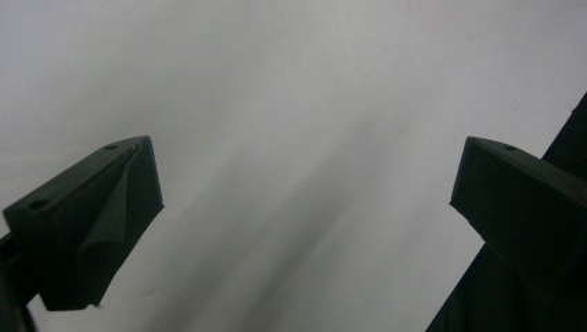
The range from the camera to the point at (548, 208) is 6 cm.
Relative to the camera, the point at (475, 125) sits at a depth of 15 cm.
Between the point at (345, 91) and the point at (554, 170), the one closer to the camera is the point at (554, 170).
The range from the camera to the point at (569, 129) is 18 cm.
The point at (122, 57) sits 12 cm from the camera.
The point at (122, 57) and the point at (475, 125) sit about 17 cm from each other.
Looking through the camera, the point at (353, 230) is about 14 cm away.
